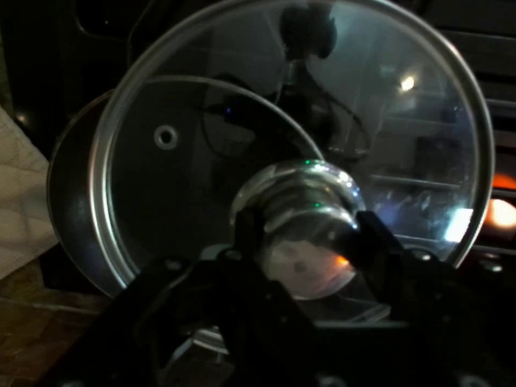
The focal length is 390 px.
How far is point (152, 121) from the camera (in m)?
0.171
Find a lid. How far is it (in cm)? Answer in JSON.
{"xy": [279, 81], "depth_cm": 16.6}
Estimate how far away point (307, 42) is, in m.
0.160
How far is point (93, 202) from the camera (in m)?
0.182
